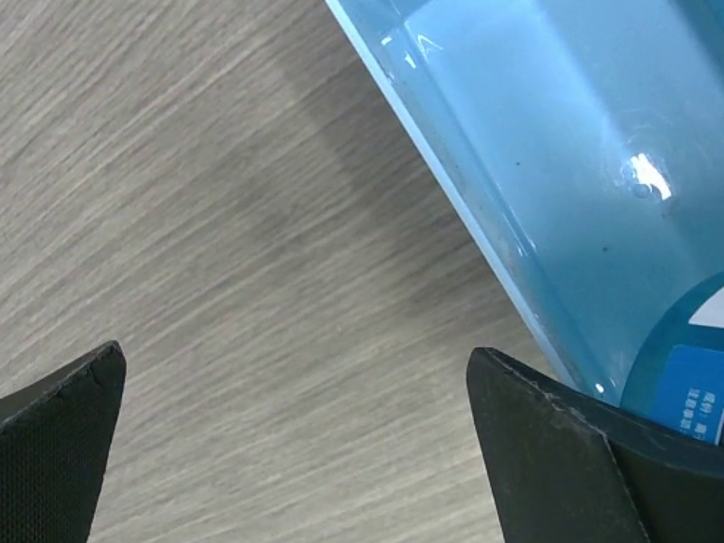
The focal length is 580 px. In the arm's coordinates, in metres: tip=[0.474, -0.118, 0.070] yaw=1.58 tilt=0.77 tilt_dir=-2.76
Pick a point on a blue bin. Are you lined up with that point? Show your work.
Blue bin: pixel (433, 149)
Where the gripper would land, going straight down: (358, 311)
Gap right in the image ≈ 0.025 m
Gap up in the image ≈ 0.055 m
Image right, in the arm's axes = (cos(yaw), sin(yaw)) = (cos(1.58), sin(1.58)) = (-0.009, 1.000)
Image up, in the arm's axes = (-sin(yaw), cos(yaw)) = (-1.000, -0.009)
Move = gap right × image right + gap up × image up = 0.025 × (-0.009, 1.000) + 0.055 × (-1.000, -0.009) = (-0.055, 0.025) m
Target = tip + move = (0.474, -0.118) + (-0.055, 0.025) = (0.419, -0.093) m
Distance to move = √((-0.055)² + 0.025²) = 0.060 m
Lined up (within 0.02 m)? 0.060 ≥ 0.02, so no
